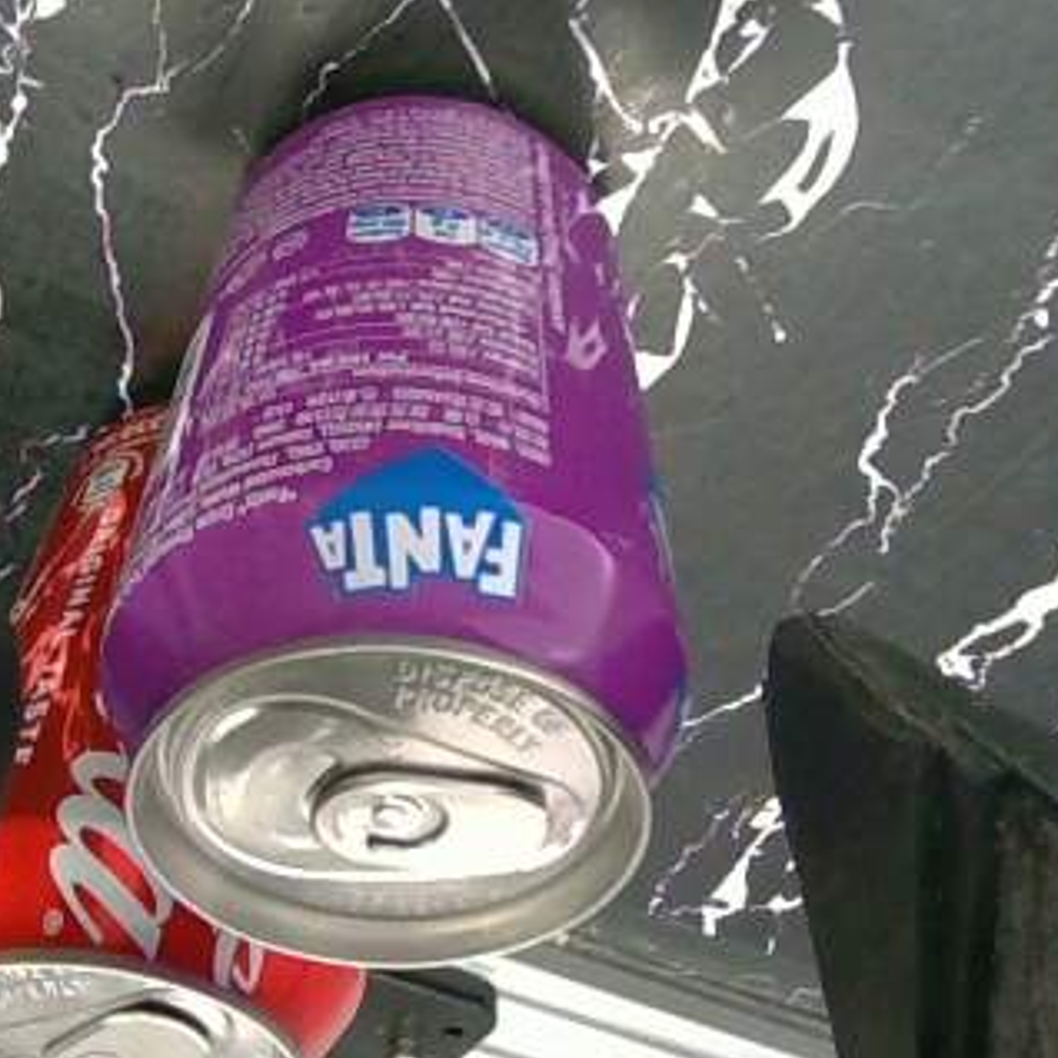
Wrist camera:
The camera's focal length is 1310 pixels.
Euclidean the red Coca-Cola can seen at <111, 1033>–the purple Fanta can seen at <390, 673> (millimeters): 75
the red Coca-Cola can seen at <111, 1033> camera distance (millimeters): 164
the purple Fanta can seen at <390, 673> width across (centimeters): 5.8
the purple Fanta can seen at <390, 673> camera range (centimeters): 12.4
